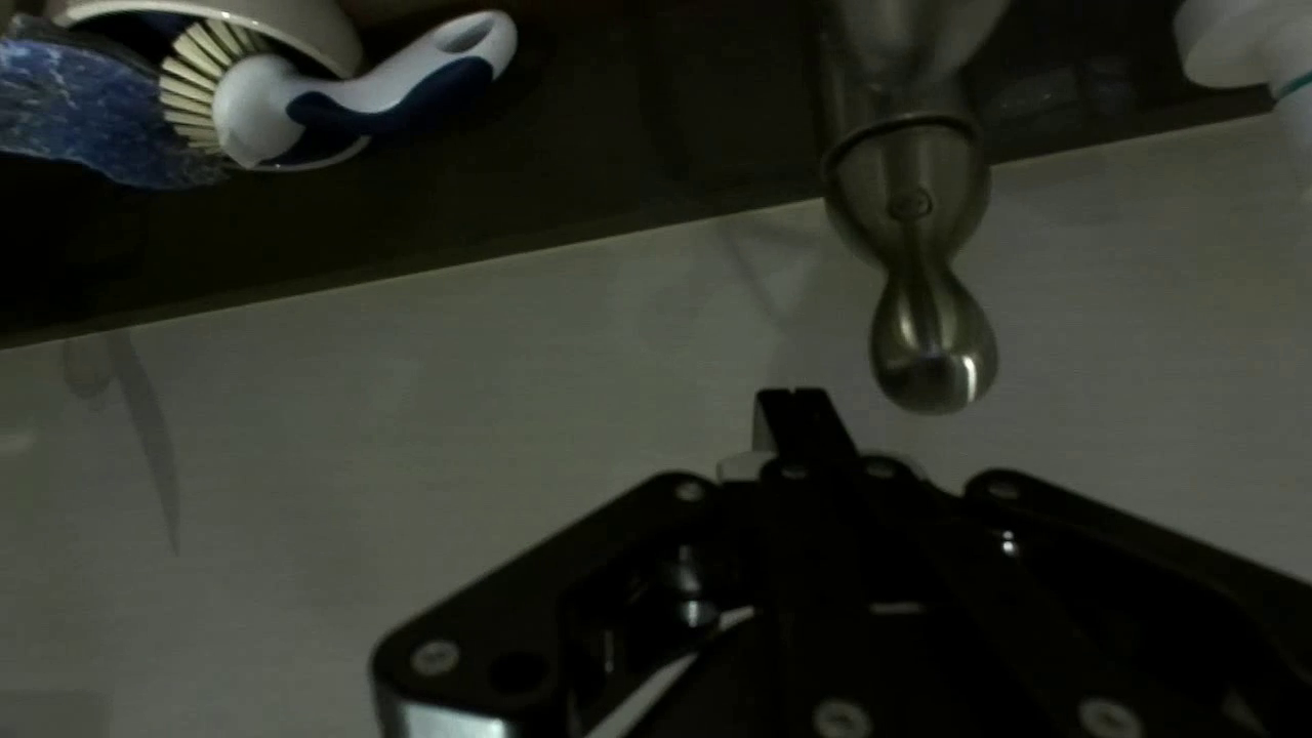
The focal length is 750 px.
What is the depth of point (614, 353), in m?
0.371
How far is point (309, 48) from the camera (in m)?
0.323
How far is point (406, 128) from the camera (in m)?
0.346
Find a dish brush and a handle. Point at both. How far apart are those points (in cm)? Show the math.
Dish brush: pixel (252, 111), depth: about 33.4 cm
Handle: pixel (435, 78), depth: about 33.3 cm
Difference in the image plane: about 8.3 cm
Depth difference = 33.4 - 33.3 = 0.1 cm
Total distance = sqrt(difference in the image plane^2 + depth difference^2) = sqrt(8.3^2 + 0.1^2) = 8.3 cm
